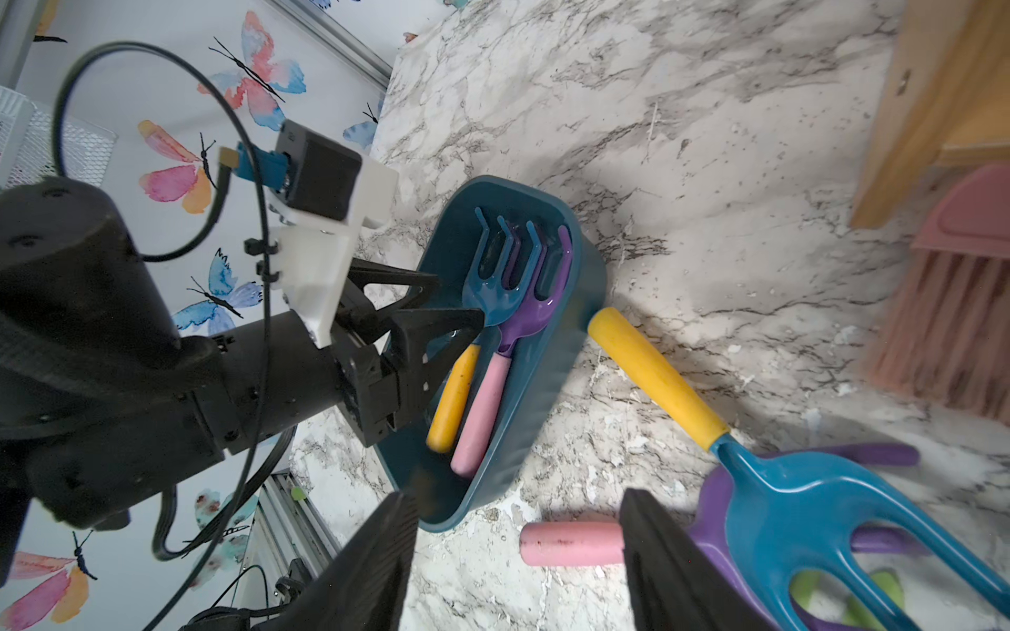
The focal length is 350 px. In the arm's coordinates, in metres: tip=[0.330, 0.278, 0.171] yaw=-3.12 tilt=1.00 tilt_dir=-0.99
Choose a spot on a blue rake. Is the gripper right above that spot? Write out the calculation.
Blue rake: at (819, 491)
Going straight down, the gripper lands at: (682, 475)
Offset right in the image ~ 0.063 m
Offset up in the image ~ -0.001 m
Image right, in the arm's axes = (cos(yaw), sin(yaw)) = (cos(-3.12), sin(-3.12)) = (-1.000, -0.022)
Image up, in the arm's axes = (-sin(yaw), cos(yaw)) = (0.022, -1.000)
Move = offset right * image right + offset up * image up = 0.063 * (-1.000, -0.022) + (-0.001) * (0.022, -1.000) = (-0.063, 0.000) m
Goal = tip + move = (0.330, 0.278) + (-0.063, 0.000) = (0.267, 0.278) m
Length of the move = sqrt((-0.063)**2 + 0.000**2) = 0.063 m
Lined up (within 0.02 m)? 0.063 >= 0.02, so no
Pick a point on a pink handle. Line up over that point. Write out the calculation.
Pink handle: at (568, 544)
Going straight down, the gripper lands at: (682, 475)
Offset right in the image ~ -0.070 m
Offset up in the image ~ -0.041 m
Image right, in the arm's axes = (cos(yaw), sin(yaw)) = (cos(-3.12), sin(-3.12)) = (-1.000, -0.022)
Image up, in the arm's axes = (-sin(yaw), cos(yaw)) = (0.022, -1.000)
Move = offset right * image right + offset up * image up = -0.070 * (-1.000, -0.022) + (-0.041) * (0.022, -1.000) = (0.069, 0.043) m
Goal = tip + move = (0.330, 0.278) + (0.069, 0.043) = (0.399, 0.321) m
Length of the move = sqrt(0.069**2 + 0.043**2) = 0.081 m
Lined up before moving (within 0.02 m)? 0.081 >= 0.02, so no
